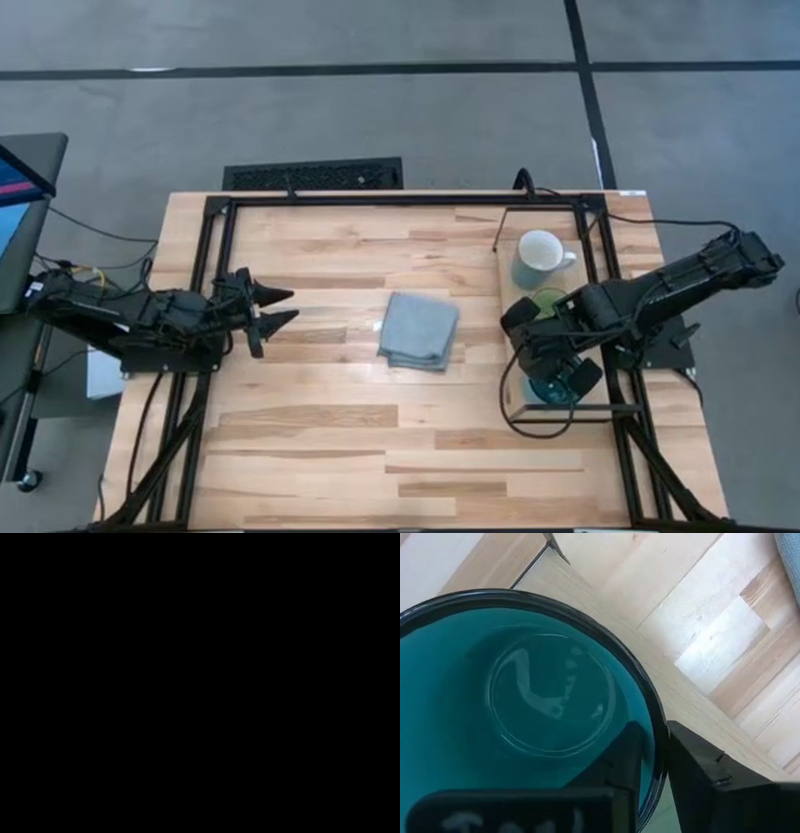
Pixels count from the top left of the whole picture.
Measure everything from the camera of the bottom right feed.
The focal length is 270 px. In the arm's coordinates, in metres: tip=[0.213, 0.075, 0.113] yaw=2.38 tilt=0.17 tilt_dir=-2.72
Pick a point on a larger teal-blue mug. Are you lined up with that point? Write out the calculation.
Larger teal-blue mug: pixel (482, 725)
Going straight down, the gripper lands at: (650, 730)
Gap right in the picture ~ -0.087 m
Gap up in the picture ~ -0.012 m
Picture right, in the arm's axes = (cos(yaw), sin(yaw)) = (cos(2.38), sin(2.38)) = (-0.724, 0.690)
Picture up, in the arm's axes = (-sin(yaw), cos(yaw)) = (-0.690, -0.724)
Move = gap right * picture right + gap up * picture up = -0.087 * (-0.724, 0.690) + (-0.012) * (-0.690, -0.724) = (0.071, -0.051) m
Target = tip + move = (0.213, 0.075) + (0.071, -0.051) = (0.284, 0.024) m
Length of the move = sqrt(0.071**2 + (-0.051)**2) = 0.087 m
Lined up (within 0.02 m)? 0.087 >= 0.02, so no
